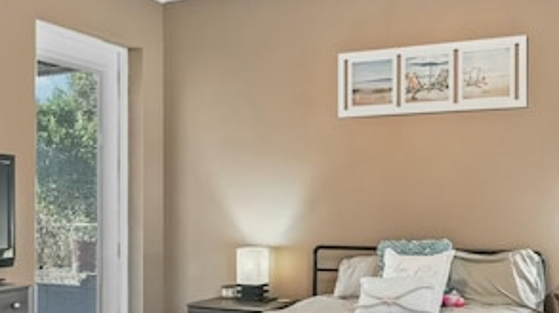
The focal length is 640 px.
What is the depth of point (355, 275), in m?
4.000
